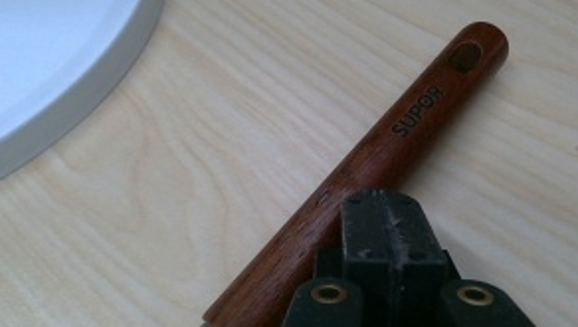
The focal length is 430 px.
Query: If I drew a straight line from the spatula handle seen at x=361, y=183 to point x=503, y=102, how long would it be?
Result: Around 0.075 metres.
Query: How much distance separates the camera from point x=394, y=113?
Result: Around 0.111 metres.
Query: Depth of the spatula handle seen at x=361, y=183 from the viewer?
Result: Around 0.098 metres.
